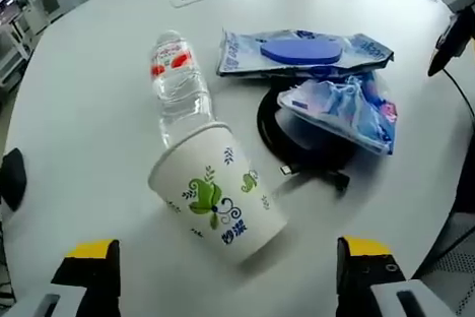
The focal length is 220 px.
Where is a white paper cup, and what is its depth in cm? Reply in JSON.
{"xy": [203, 177], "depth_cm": 11.9}
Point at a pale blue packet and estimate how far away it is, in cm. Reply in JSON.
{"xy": [362, 53], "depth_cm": 21.2}
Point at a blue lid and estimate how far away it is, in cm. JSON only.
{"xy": [288, 52], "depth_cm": 22.9}
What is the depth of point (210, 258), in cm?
15.4
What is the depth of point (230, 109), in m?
0.224
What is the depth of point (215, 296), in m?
0.138
